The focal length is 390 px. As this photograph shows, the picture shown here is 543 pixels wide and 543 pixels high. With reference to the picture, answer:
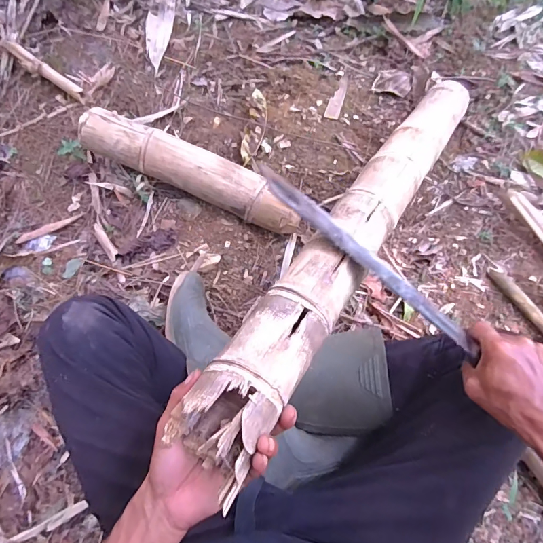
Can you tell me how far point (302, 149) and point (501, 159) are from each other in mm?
420

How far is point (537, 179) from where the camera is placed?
0.823 m

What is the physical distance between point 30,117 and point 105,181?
0.278 meters

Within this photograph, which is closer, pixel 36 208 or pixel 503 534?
pixel 503 534

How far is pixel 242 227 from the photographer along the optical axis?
0.763 meters

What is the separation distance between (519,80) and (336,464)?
91.3 centimetres

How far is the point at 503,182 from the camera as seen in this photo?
0.803 metres

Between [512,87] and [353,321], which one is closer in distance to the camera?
[353,321]

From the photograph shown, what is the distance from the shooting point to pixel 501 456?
0.435 metres

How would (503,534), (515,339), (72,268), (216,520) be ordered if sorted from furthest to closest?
1. (72,268)
2. (503,534)
3. (216,520)
4. (515,339)

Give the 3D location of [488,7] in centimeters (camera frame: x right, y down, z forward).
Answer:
(52.1, -63.5, 93.9)

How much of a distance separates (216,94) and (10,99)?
0.479m

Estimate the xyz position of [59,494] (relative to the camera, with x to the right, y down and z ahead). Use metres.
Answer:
(-0.342, 0.359, 0.630)

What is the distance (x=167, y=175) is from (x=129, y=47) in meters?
0.401

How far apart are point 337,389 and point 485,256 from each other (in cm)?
43.4

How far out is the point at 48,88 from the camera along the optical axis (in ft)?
2.871

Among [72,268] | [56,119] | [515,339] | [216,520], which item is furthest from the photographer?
[56,119]

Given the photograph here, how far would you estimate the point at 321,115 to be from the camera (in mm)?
801

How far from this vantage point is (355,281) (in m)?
0.438

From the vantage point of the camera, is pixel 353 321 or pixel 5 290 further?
pixel 5 290

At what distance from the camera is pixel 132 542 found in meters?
0.337

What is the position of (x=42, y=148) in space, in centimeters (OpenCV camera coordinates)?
(-49.8, -26.8, 84.9)

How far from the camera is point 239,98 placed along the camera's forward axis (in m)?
0.842
